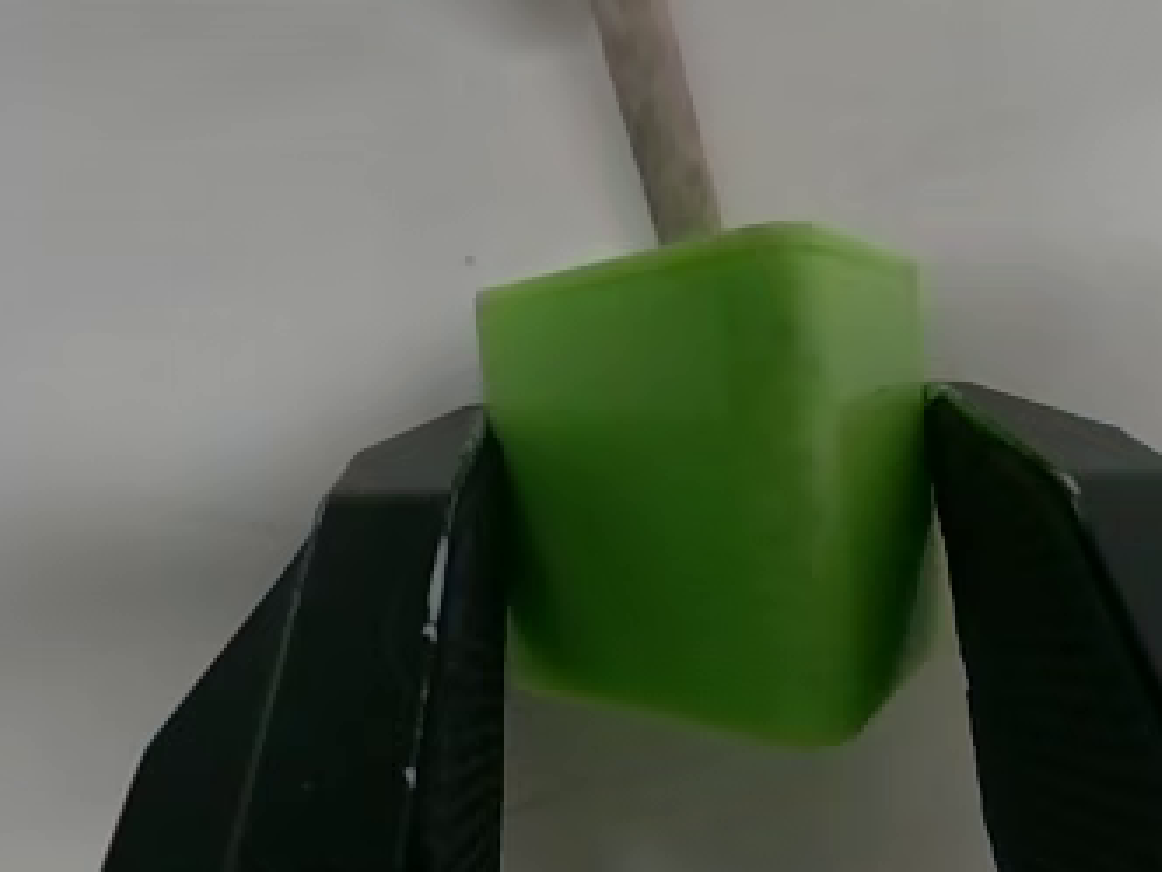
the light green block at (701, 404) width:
0.028 m.
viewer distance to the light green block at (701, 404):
0.084 m.
